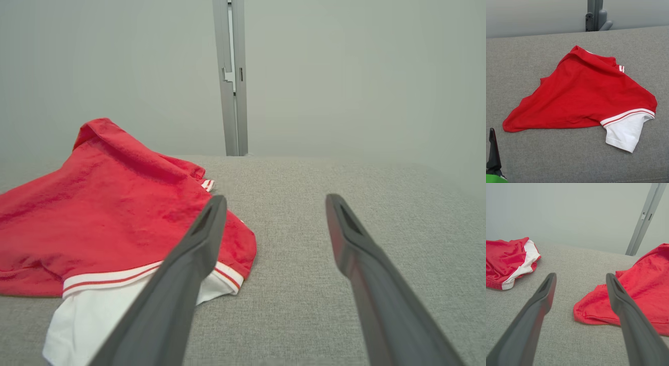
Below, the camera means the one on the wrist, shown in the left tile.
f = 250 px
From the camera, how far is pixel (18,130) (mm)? Approximately 756mm.
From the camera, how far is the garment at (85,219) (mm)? Approximately 282mm.
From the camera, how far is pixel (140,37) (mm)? Approximately 581mm.
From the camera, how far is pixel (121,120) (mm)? Approximately 692mm.
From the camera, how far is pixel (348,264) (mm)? Approximately 81mm.
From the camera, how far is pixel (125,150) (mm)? Approximately 300mm.
